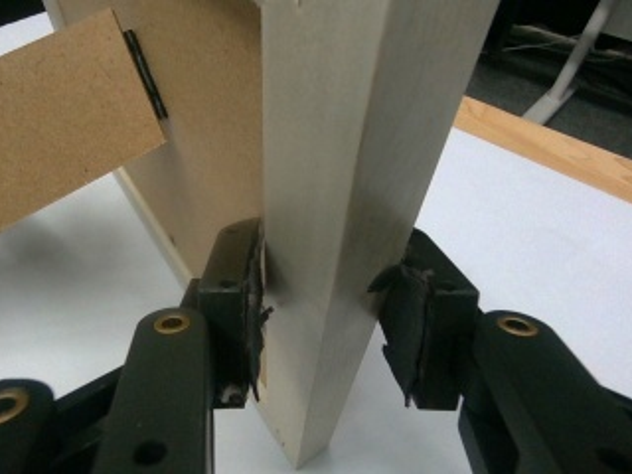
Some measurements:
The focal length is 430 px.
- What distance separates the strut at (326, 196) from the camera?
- ~0.066 m
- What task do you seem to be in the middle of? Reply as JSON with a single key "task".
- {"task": "gripping or moving an object that looks like a picture frame"}
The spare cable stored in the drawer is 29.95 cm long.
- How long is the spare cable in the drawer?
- The spare cable is 29.95 cm long.
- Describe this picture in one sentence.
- Two black gripper fingers are on either side of a pale grey bar attached to a brown board with a hinged flap, above a white surface with a wood-coloured edge.
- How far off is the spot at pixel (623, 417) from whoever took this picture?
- ~0.054 m
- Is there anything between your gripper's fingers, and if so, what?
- A pale grey bar, which looks like the edge of a frame, is between my fingers.
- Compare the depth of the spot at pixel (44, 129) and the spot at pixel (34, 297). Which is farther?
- the spot at pixel (34, 297)
